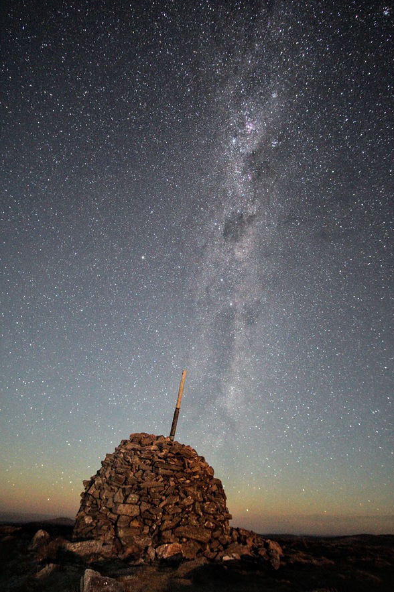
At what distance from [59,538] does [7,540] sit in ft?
9.13

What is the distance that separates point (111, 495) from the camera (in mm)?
15151

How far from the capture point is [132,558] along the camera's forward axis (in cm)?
1263

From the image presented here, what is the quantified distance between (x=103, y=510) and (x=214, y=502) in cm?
510

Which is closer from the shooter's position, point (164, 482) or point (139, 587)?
point (139, 587)

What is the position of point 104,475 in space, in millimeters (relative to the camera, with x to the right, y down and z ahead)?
(-4527, 9123, 16203)

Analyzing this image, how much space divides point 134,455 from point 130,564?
200 inches

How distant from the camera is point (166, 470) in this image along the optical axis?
1578cm

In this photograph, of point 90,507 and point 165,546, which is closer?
point 165,546

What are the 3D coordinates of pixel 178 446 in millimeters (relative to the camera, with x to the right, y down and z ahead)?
(-966, 8252, 17468)

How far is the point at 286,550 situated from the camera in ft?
53.4

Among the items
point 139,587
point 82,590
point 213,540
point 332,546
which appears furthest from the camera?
point 332,546

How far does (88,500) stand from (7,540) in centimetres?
355

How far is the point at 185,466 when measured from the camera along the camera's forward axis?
1637 cm

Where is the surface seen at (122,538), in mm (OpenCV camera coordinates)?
(-3038, 10162, 13407)

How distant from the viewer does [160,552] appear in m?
12.7

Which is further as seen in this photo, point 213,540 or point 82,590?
point 213,540

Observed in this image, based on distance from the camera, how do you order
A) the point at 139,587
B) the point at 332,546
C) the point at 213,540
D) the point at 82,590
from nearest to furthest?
the point at 82,590, the point at 139,587, the point at 213,540, the point at 332,546

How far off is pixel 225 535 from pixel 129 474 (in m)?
5.09

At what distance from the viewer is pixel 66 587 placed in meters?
9.71

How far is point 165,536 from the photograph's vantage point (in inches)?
529

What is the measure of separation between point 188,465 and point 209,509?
2.13 metres

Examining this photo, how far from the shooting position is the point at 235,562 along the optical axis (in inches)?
509
